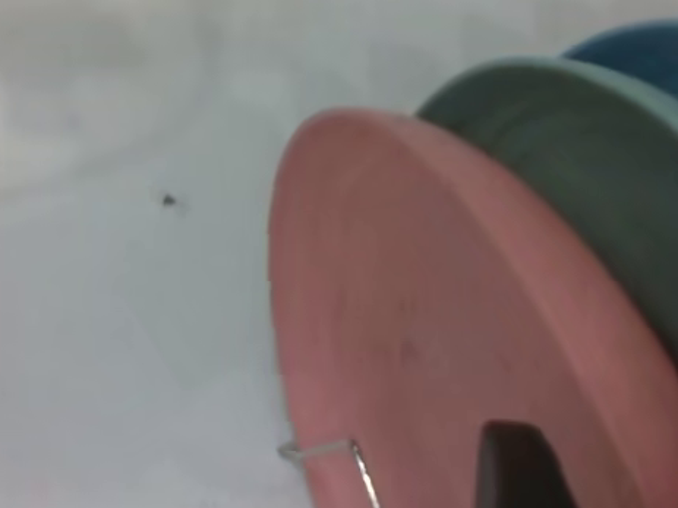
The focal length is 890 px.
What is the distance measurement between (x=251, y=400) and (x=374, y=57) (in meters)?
0.16

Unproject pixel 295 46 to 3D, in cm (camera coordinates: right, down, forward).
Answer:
(-1.9, -9.0, 38.7)

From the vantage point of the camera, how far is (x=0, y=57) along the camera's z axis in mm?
364

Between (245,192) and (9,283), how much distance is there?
9.7cm

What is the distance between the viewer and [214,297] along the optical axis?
0.34 meters

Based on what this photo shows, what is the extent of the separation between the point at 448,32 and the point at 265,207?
11.9 centimetres

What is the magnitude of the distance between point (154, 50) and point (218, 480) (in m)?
0.18

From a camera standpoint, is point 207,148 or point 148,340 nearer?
point 148,340

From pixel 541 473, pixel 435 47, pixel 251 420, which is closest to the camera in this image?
pixel 541 473

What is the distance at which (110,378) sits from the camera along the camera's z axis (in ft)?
1.06

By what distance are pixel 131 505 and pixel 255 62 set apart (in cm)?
18.9

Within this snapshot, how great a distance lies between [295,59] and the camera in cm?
38.4

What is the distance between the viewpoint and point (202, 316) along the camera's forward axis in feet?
1.10

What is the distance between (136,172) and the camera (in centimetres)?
35.4

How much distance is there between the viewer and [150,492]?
310mm

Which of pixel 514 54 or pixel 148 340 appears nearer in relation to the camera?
pixel 148 340

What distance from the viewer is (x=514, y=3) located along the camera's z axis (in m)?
0.41

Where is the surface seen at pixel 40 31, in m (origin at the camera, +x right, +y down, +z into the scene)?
(-0.125, -0.093, 0.371)

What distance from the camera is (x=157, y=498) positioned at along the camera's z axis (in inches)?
12.19

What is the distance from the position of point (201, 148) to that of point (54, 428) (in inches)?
4.90

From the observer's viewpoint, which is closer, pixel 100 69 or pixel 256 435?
pixel 256 435

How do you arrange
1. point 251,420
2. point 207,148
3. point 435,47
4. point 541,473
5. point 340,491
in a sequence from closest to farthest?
point 541,473, point 340,491, point 251,420, point 207,148, point 435,47

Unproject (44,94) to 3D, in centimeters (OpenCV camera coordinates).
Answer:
(-12.0, -6.5, 36.1)
